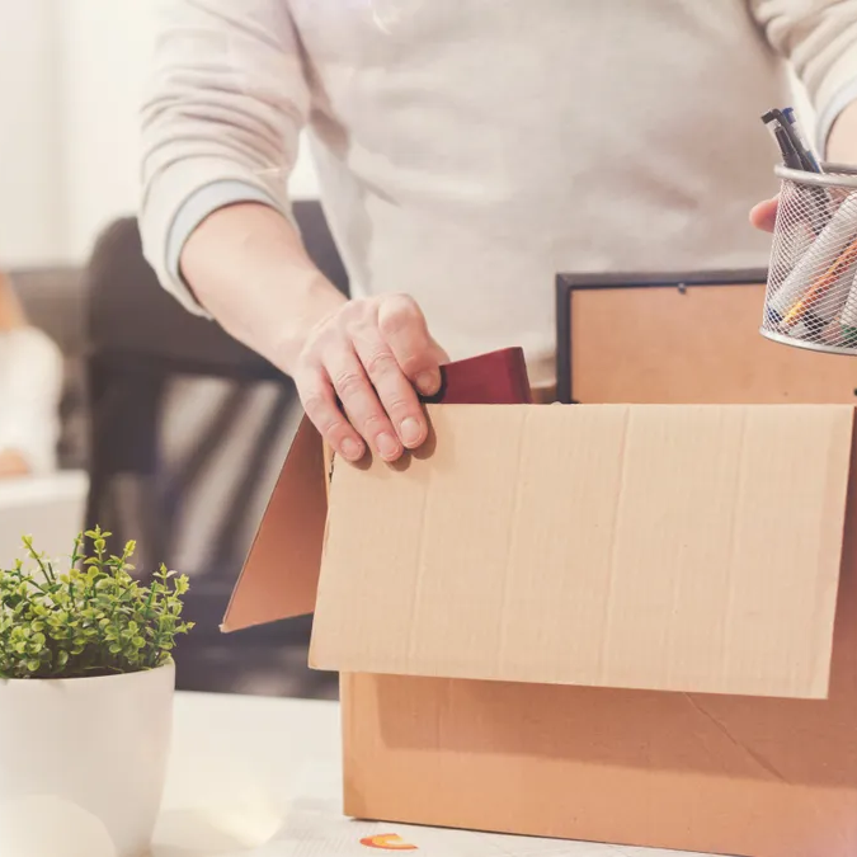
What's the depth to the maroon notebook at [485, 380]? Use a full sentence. The depth of the maroon notebook at [485, 380] is 127.4 cm.
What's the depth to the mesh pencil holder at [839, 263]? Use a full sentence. The depth of the mesh pencil holder at [839, 263] is 118.5 cm.
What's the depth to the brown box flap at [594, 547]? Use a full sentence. The depth of the brown box flap at [594, 547] is 117.4 cm.
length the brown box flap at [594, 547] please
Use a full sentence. The estimate for the length of the brown box flap at [594, 547] is 28.5 cm.
